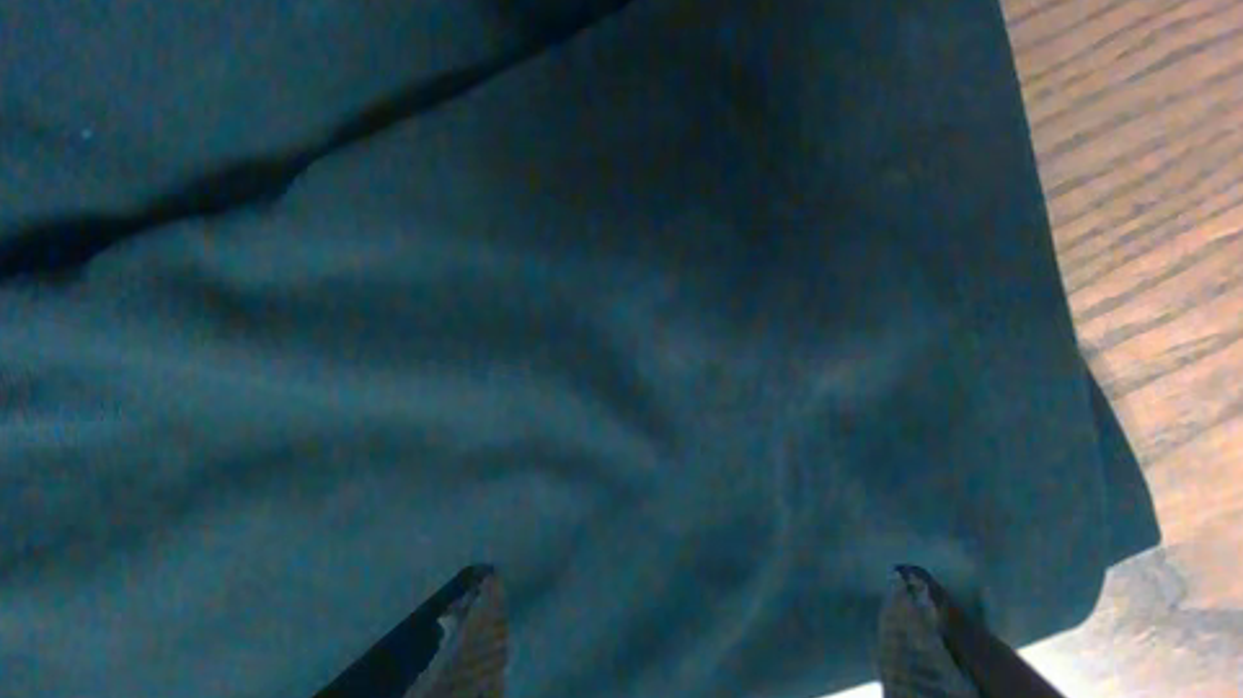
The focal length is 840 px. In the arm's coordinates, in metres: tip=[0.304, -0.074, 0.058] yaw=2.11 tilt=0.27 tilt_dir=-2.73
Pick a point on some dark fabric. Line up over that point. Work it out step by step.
Dark fabric: at (438, 252)
Going straight down, the gripper lands at: (681, 450)
Error right in the picture ~ -0.045 m
Error up in the picture ~ 0.038 m
Picture right, in the arm's axes = (cos(yaw), sin(yaw)) = (cos(2.11), sin(2.11)) = (-0.513, 0.858)
Picture up, in the arm's axes = (-sin(yaw), cos(yaw)) = (-0.858, -0.513)
Move = error right * picture right + error up * picture up = -0.045 * (-0.513, 0.858) + 0.038 * (-0.858, -0.513) = (-0.010, -0.058) m
New position = tip + move = (0.304, -0.074) + (-0.010, -0.058) = (0.294, -0.132) m
Length of the move = sqrt((-0.010)**2 + (-0.058)**2) = 0.059 m
Lined up before moving (within 0.02 m)? 0.059 >= 0.02, so no
